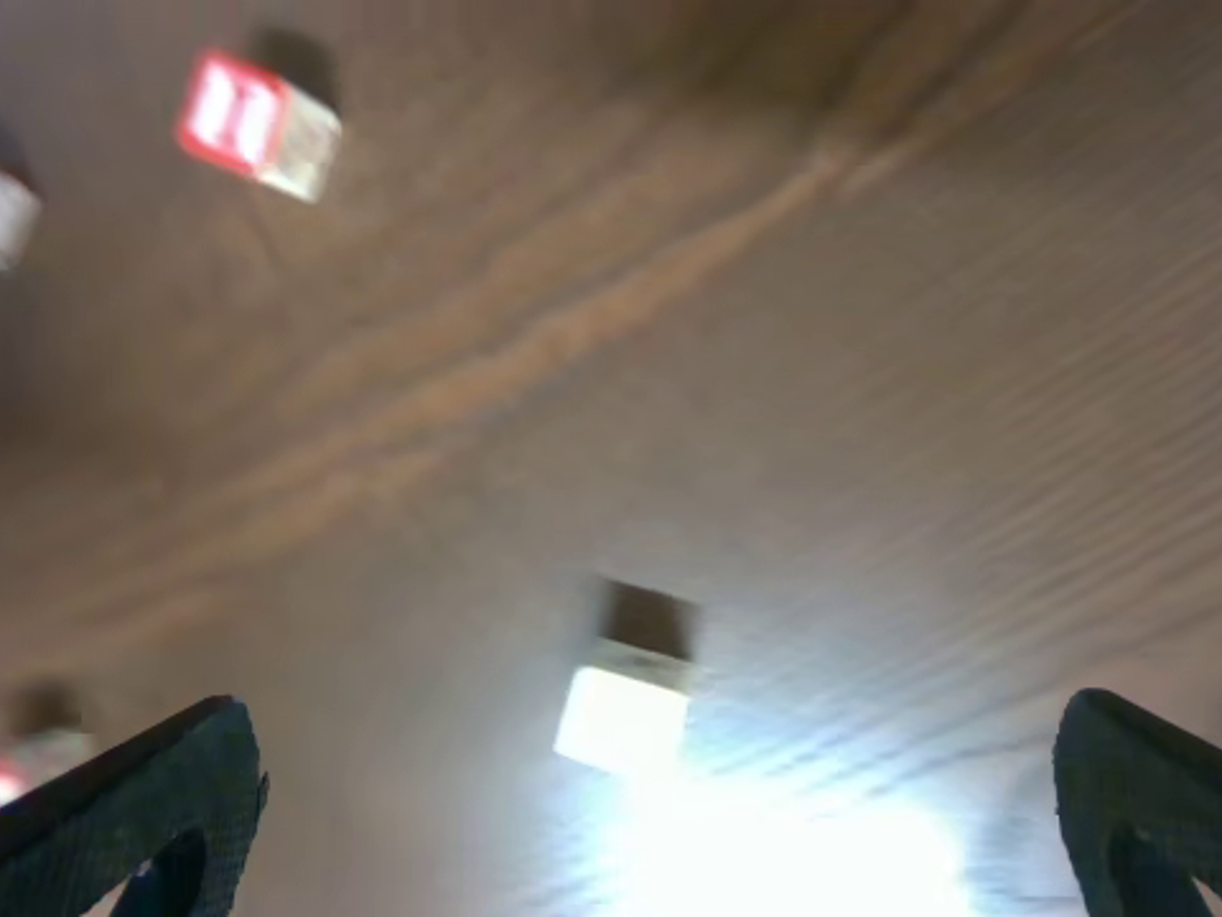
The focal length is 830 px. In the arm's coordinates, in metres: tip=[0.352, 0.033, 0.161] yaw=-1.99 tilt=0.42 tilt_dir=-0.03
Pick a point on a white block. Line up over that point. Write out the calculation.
White block: at (619, 734)
Spot straight below the gripper: (738, 543)
Offset right in the picture ≈ -0.032 m
Offset up in the picture ≈ -0.053 m
Picture right, in the arm's axes = (cos(yaw), sin(yaw)) = (cos(-1.99), sin(-1.99)) = (-0.407, -0.913)
Picture up, in the arm's axes = (-sin(yaw), cos(yaw)) = (0.913, -0.407)
Move = offset right * picture right + offset up * picture up = -0.032 * (-0.407, -0.913) + (-0.053) * (0.913, -0.407) = (-0.035, 0.051) m
New position = tip + move = (0.352, 0.033) + (-0.035, 0.051) = (0.317, 0.084) m
Distance to move = sqrt((-0.035)^2 + 0.051^2) = 0.062 m
Lined up before moving (within 0.02 m)? 0.062 >= 0.02, so no
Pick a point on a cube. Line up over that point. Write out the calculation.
Cube: at (258, 128)
Spot straight below the gripper: (738, 543)
Offset right in the picture ≈ -0.143 m
Offset up in the picture ≈ 0.127 m
Picture right, in the arm's axes = (cos(yaw), sin(yaw)) = (cos(-1.99), sin(-1.99)) = (-0.407, -0.913)
Picture up, in the arm's axes = (-sin(yaw), cos(yaw)) = (0.913, -0.407)
Move = offset right * picture right + offset up * picture up = -0.143 * (-0.407, -0.913) + 0.127 * (0.913, -0.407) = (0.174, 0.079) m
New position = tip + move = (0.352, 0.033) + (0.174, 0.079) = (0.526, 0.112) m
Distance to move = sqrt(0.174^2 + 0.079^2) = 0.191 m
Lined up before moving (within 0.02 m)? 0.191 >= 0.02, so no
